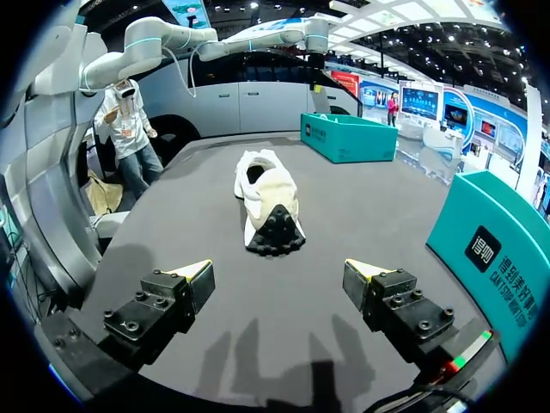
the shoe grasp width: 3 inches
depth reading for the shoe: 9 inches
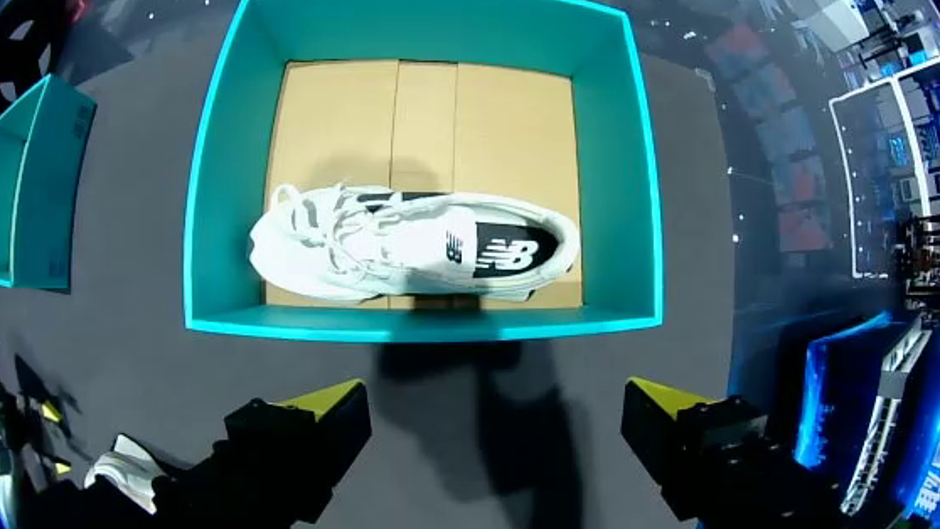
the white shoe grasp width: 3 inches
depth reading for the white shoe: 11 inches
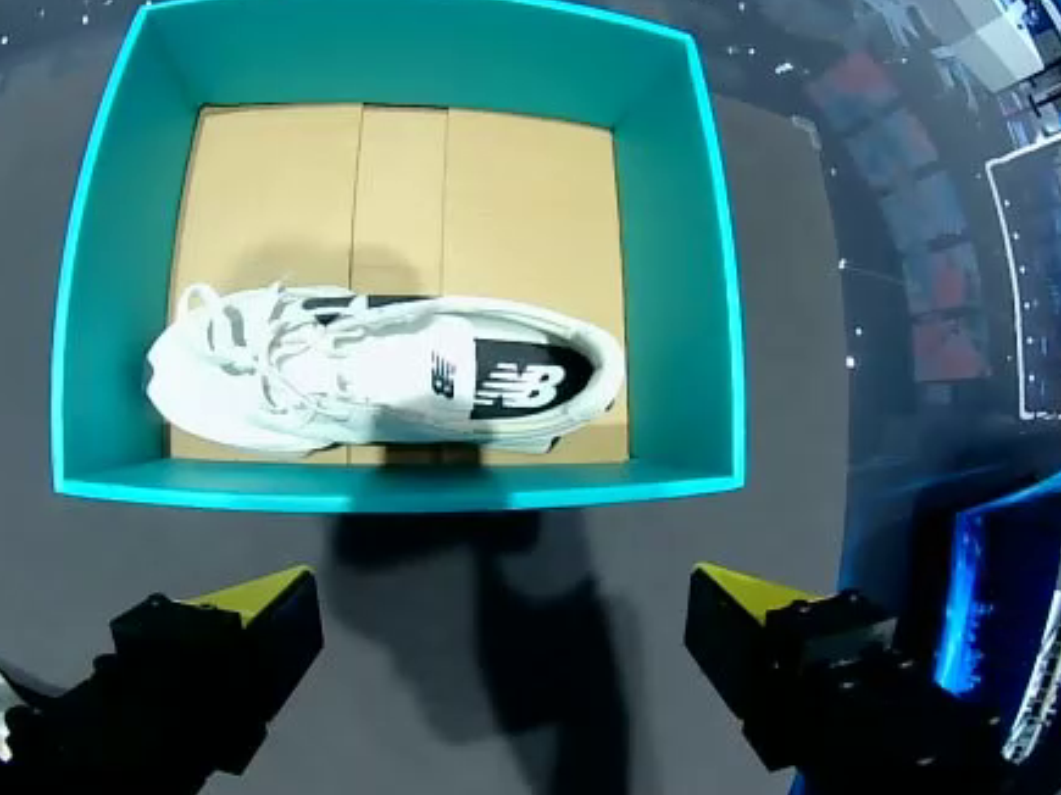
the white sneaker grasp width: 3 inches
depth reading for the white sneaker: 11 inches
